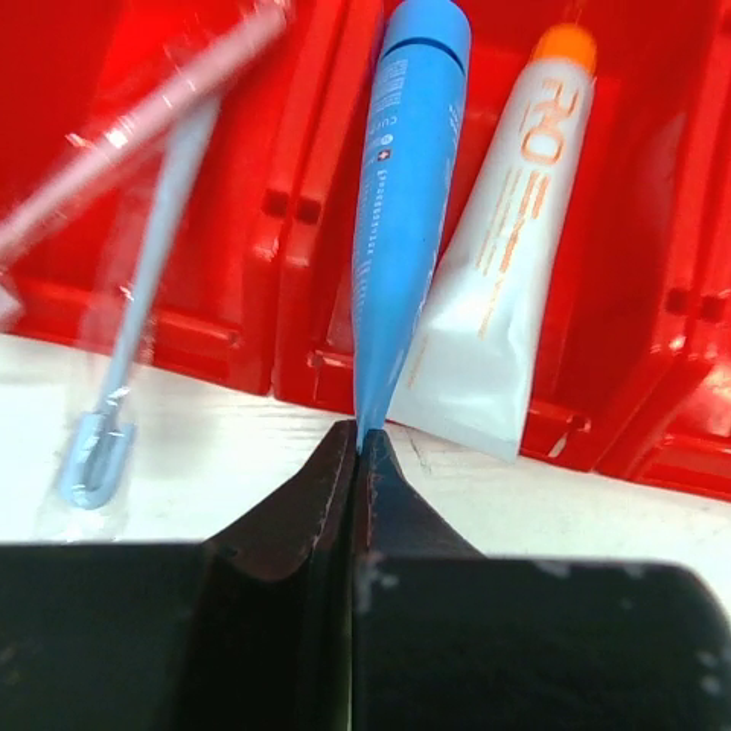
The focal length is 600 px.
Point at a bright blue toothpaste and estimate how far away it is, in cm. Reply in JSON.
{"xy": [422, 64], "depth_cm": 17.1}
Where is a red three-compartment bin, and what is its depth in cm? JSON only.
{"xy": [704, 366], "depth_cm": 17.3}
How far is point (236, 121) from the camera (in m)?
0.248
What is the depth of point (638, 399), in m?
0.186
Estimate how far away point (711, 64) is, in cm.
18.0
